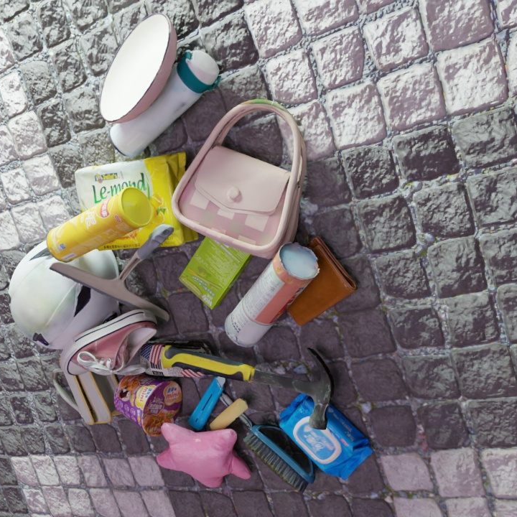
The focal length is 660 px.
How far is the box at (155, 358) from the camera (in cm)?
126.1
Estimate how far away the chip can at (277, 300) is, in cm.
106.0
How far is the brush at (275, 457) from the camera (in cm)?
117.7
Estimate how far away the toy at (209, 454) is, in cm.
127.2
